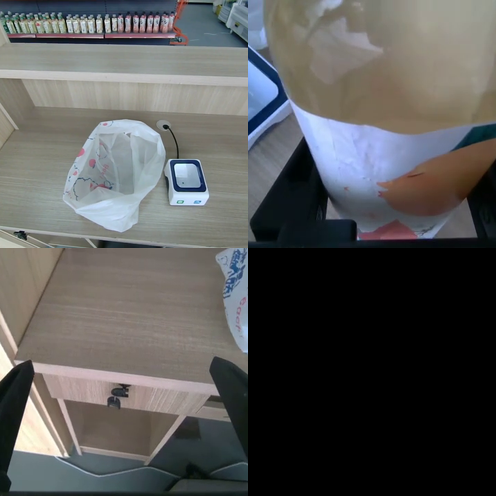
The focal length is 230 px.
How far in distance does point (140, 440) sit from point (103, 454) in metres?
0.156

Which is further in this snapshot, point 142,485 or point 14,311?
point 142,485

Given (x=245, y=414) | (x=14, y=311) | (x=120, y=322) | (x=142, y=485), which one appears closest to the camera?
(x=245, y=414)

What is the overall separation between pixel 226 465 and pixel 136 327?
786 mm

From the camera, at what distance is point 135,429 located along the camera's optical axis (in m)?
0.826

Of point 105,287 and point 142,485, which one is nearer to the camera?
point 105,287

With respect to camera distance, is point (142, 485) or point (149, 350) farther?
point (142, 485)

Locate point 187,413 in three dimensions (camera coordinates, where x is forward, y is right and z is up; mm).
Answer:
(431, 115, -76)

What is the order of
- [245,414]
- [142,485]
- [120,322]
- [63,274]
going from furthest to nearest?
[142,485] → [63,274] → [120,322] → [245,414]

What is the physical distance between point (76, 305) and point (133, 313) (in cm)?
9.7

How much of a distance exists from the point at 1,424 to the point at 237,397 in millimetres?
102

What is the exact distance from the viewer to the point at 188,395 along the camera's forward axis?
379 millimetres

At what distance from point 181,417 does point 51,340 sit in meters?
0.308

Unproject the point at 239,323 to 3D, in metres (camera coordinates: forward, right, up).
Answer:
(0.323, 0.153, 0.064)

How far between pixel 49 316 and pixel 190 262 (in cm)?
32.0

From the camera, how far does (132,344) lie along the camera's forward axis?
1.137 feet

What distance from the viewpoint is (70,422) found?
573mm

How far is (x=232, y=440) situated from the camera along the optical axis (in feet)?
3.188

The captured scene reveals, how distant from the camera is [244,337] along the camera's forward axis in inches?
12.58

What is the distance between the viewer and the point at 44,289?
39.8cm

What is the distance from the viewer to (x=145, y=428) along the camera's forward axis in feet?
2.729

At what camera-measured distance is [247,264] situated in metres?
0.332

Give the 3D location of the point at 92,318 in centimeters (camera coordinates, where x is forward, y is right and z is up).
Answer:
(37.0, -5.2, 8.8)
